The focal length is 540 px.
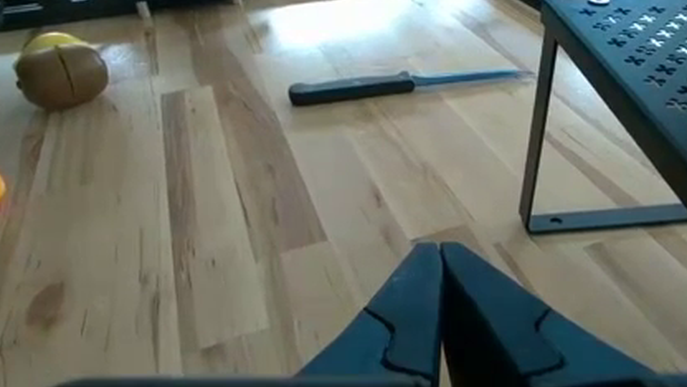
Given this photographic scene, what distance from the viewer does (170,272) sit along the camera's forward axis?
31.4 centimetres

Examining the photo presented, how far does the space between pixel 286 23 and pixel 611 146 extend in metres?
0.38

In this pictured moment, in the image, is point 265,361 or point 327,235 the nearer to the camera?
point 265,361

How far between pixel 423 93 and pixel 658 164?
0.31 metres

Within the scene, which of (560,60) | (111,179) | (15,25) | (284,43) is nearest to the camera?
(111,179)

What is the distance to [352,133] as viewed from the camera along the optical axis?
0.41 metres

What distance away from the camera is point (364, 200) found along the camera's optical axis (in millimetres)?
349

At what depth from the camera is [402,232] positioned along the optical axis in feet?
1.06

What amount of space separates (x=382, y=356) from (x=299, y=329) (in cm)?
22.0

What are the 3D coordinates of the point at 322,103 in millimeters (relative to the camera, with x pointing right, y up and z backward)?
(-16, 76, -450)

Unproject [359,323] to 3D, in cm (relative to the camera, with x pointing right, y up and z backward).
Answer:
(0.2, -1.7, -7.1)

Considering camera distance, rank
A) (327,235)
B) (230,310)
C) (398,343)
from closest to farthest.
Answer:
1. (398,343)
2. (230,310)
3. (327,235)

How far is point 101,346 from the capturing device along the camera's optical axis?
27.8 centimetres

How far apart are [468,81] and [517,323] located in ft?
1.38

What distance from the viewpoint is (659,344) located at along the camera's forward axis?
9.71 inches

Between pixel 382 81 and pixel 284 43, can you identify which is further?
pixel 284 43

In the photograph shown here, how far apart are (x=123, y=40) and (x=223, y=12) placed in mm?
118

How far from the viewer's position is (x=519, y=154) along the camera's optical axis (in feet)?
1.23

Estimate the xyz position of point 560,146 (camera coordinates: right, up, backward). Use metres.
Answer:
(0.160, 0.034, -0.378)

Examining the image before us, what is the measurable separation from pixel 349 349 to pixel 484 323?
0.02 m

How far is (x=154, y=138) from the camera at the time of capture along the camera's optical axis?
0.43 m

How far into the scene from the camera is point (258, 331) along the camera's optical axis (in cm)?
27.6

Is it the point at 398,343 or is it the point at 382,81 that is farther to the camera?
the point at 382,81
